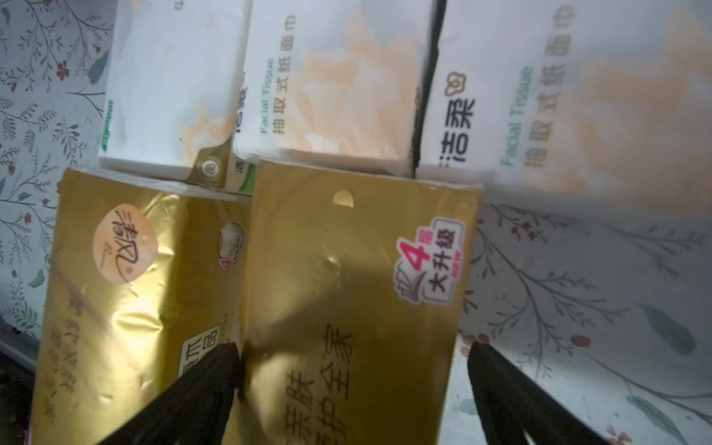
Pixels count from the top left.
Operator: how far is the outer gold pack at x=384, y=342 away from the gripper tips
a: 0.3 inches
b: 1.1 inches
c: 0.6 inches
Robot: b
